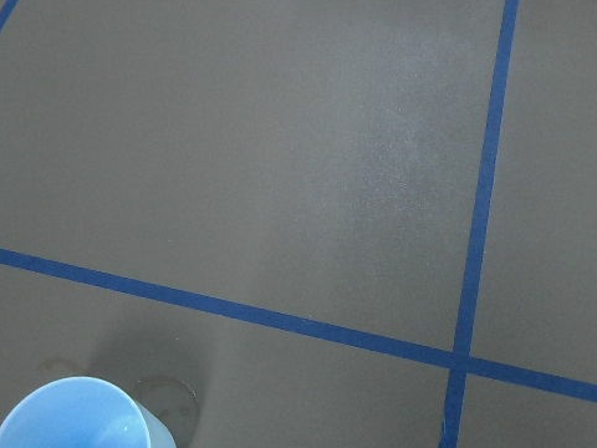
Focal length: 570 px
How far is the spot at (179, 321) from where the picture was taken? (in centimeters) I'd estimate 36.0 centimeters.
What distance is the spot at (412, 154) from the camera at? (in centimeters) About 39.2 centimeters from the camera.
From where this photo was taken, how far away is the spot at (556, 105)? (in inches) Close to 15.7 inches.
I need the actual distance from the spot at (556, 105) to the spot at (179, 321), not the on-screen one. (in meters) 0.294 meters or so.
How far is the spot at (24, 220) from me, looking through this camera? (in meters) 0.393 meters or so.
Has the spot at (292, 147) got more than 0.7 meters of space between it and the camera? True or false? false
